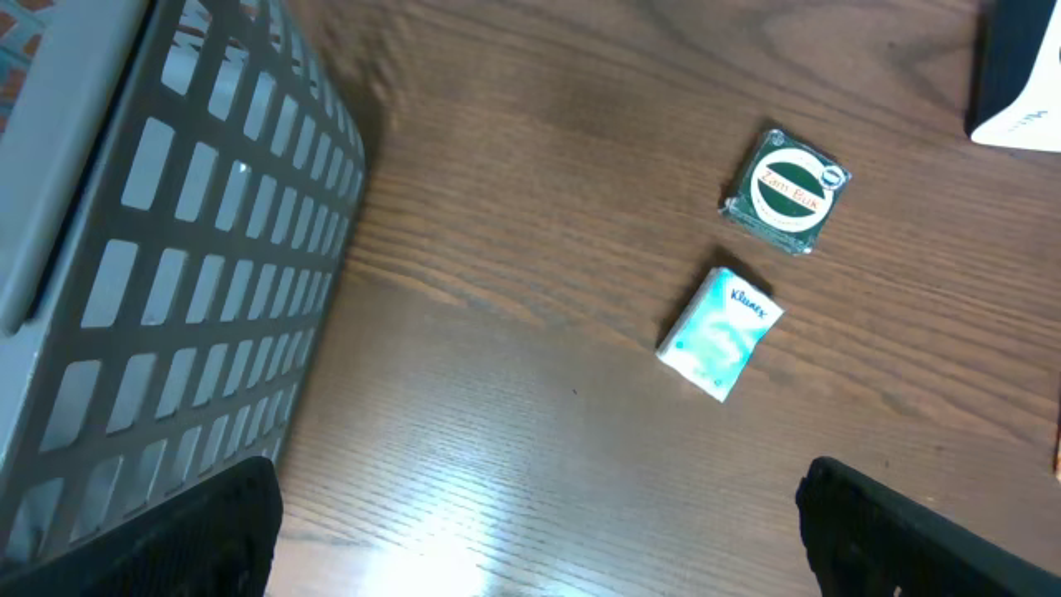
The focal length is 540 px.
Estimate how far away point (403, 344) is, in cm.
38.3
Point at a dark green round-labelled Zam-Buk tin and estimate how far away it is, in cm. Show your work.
Pixel: (793, 181)
Edge pixels: (762, 237), (811, 148)
Apparent size = sqrt((811 - 762)^2 + (237 - 148)^2) = 102 px
Actual size ≈ 6.7 cm
Depth = focal length * actual size / apparent size = 540 * 6.7 / 102 = 35.5 cm
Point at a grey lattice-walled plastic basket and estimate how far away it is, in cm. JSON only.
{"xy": [183, 151], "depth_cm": 16.9}
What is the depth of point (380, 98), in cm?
39.0
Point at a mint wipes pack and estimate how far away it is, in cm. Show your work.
Pixel: (731, 314)
Edge pixels: (689, 378), (751, 286)
Apparent size = sqrt((751 - 689)^2 + (378 - 286)^2) = 111 px
Actual size ≈ 7.2 cm
Depth = focal length * actual size / apparent size = 540 * 7.2 / 111 = 35.0 cm
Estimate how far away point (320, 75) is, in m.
0.259
